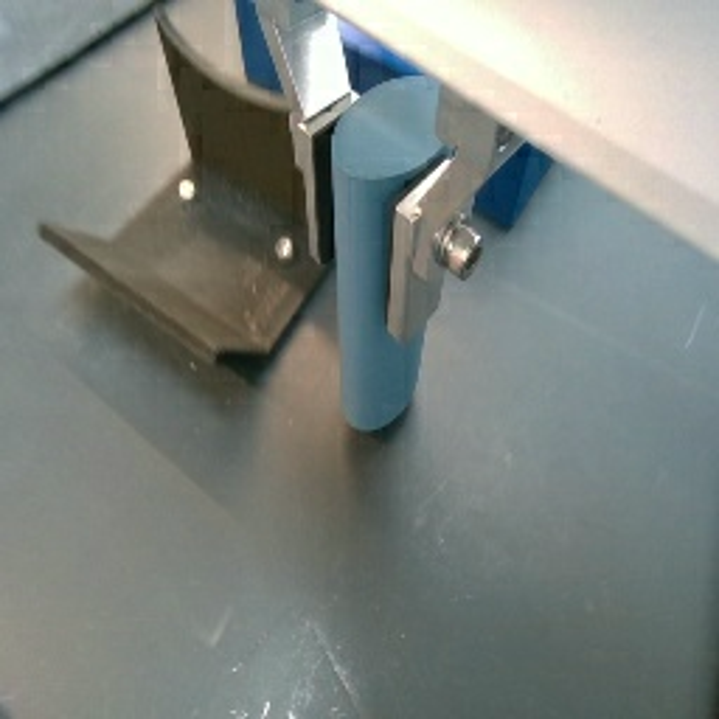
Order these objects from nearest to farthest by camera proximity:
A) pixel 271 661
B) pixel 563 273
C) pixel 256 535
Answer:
pixel 271 661 → pixel 256 535 → pixel 563 273

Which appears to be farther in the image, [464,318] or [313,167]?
[464,318]

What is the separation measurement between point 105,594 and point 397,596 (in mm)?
118

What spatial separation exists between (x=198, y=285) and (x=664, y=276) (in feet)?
0.855

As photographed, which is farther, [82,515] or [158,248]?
[158,248]

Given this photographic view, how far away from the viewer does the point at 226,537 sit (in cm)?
18.5

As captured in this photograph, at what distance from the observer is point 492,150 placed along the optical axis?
0.307 ft

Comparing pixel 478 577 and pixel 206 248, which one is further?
pixel 206 248

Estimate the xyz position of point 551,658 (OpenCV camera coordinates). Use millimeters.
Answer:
(75, 84, 162)

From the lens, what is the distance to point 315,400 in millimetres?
214

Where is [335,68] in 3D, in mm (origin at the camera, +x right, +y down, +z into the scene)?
(-5, -65, 130)

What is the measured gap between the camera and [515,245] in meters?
0.258

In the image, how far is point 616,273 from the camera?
246mm

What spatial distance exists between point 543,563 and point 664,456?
7.3 cm

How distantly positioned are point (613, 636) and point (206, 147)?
0.282 meters

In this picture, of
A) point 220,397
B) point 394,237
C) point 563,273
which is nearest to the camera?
point 394,237

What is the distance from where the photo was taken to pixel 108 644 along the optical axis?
167mm

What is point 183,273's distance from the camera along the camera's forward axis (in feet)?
0.798

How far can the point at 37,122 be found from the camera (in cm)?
32.7

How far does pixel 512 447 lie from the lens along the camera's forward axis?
20.0 cm

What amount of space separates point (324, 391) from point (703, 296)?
8.31 inches

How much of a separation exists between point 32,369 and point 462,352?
0.222 m

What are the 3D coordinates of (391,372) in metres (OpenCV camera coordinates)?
(0.016, 0.004, 0.177)
